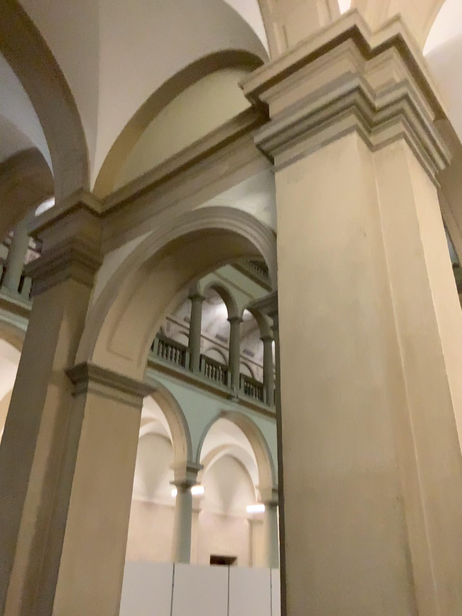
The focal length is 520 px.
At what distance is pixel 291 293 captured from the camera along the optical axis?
107 inches

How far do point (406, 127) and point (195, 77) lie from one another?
237 cm

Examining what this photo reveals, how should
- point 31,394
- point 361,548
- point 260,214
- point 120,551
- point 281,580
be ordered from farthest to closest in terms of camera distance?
1. point 31,394
2. point 120,551
3. point 260,214
4. point 281,580
5. point 361,548

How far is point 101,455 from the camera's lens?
3.89 metres

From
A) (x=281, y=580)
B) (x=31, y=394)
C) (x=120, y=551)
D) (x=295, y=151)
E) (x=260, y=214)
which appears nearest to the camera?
(x=281, y=580)

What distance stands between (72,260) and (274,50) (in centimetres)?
236

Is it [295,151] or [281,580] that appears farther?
[295,151]

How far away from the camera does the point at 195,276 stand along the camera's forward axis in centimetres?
439

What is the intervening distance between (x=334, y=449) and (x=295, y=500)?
274mm

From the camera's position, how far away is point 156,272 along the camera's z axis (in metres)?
4.32

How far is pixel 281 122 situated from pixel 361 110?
489 millimetres

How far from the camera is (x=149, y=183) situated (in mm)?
4352

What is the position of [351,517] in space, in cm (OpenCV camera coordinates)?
(48, 84, 206)

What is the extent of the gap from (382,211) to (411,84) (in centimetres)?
110

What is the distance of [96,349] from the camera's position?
411 cm

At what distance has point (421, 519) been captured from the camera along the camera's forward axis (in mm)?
2041

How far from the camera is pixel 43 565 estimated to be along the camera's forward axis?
11.3 feet

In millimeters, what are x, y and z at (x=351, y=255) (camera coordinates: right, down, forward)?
(588, -253, 2545)

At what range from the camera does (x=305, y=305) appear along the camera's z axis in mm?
2613

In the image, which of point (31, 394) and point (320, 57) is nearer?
point (320, 57)

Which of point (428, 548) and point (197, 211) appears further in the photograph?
point (197, 211)

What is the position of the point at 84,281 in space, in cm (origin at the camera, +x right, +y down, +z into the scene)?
(-126, -21, 439)

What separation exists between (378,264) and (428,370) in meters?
0.57
